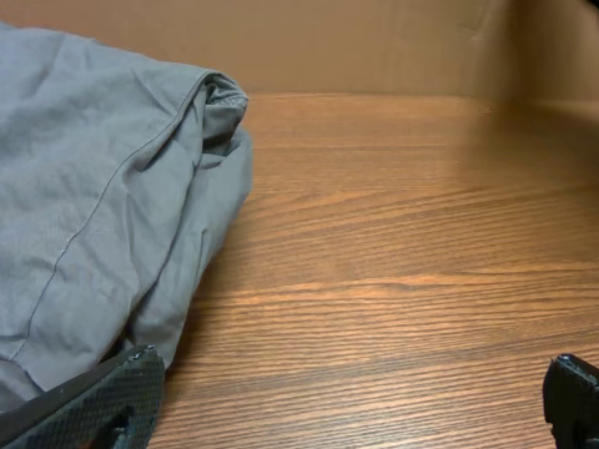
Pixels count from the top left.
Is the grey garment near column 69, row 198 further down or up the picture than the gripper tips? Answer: In the picture, the grey garment near column 69, row 198 appears further up.
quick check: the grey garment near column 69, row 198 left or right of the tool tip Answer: It's left for the grey garment near column 69, row 198.
